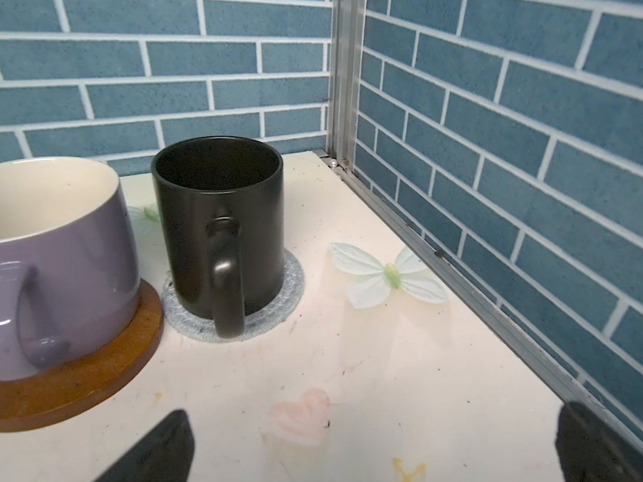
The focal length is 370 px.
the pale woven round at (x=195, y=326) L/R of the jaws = left
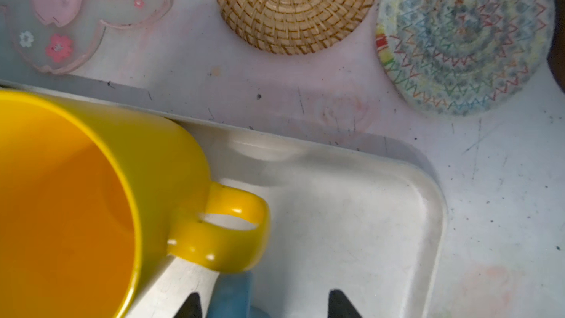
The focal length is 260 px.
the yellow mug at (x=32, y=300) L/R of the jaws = left
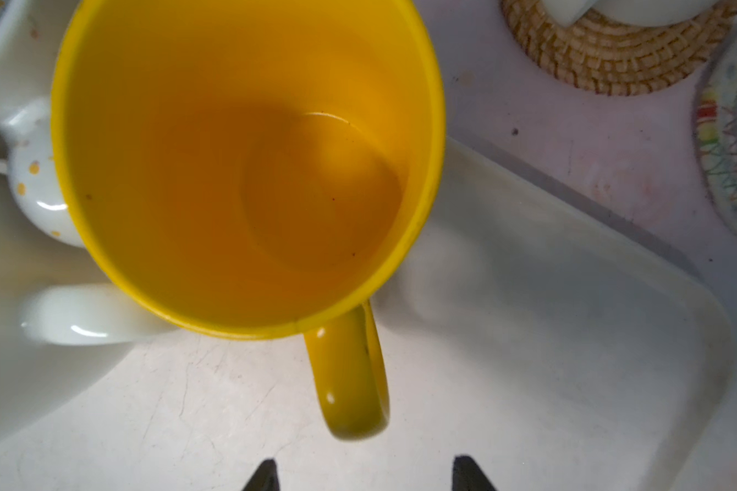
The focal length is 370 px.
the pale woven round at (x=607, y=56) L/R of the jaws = right
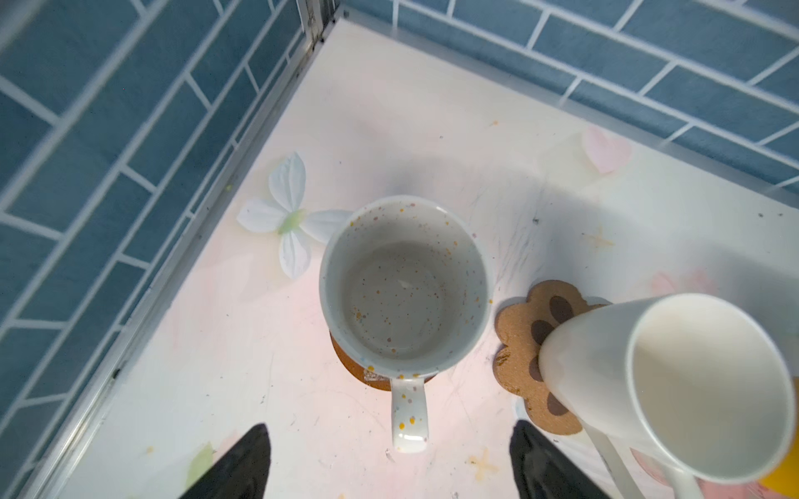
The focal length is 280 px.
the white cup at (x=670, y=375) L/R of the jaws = right
